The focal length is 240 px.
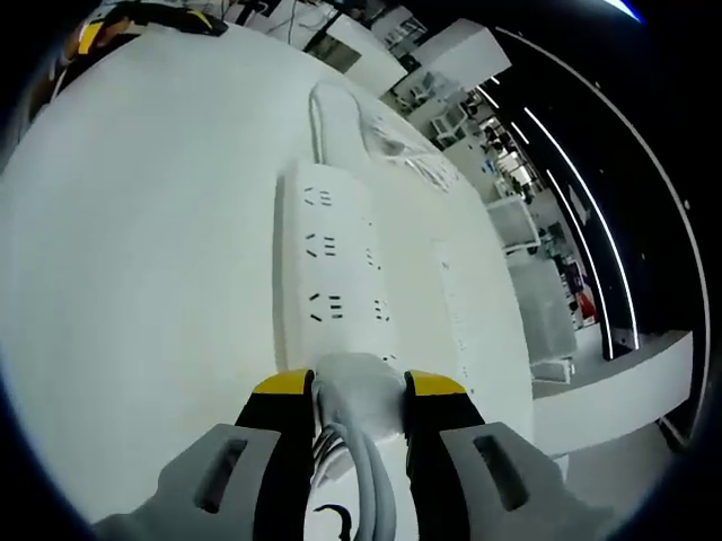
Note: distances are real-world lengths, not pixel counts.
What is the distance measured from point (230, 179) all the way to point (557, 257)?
549.0 centimetres

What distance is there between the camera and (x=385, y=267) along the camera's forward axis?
0.866 ft

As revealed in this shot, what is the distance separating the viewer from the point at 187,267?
12.9 centimetres

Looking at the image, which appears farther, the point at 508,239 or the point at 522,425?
the point at 508,239

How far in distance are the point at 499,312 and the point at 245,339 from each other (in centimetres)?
56.9

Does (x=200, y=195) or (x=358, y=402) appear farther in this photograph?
(x=200, y=195)

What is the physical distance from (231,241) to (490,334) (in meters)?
0.48

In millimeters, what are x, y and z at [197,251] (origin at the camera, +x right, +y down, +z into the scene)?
(-111, -12, 137)

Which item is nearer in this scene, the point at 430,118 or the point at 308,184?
the point at 308,184

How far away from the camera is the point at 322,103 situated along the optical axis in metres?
0.32

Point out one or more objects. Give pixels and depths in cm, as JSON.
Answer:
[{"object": "coil", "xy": [408, 158], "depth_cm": 37.6}, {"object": "white charger", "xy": [359, 395], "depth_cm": 8.8}, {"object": "power strip", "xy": [333, 259], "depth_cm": 17.8}]

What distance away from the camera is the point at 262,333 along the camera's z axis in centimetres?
15.1

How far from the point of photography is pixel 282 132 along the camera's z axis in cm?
23.5

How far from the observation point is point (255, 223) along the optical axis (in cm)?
17.6

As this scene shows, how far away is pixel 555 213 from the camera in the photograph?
3696mm

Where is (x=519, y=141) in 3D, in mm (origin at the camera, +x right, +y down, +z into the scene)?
(3277, -2631, 3548)

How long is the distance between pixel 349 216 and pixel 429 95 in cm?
430.4

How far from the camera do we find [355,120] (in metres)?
0.37
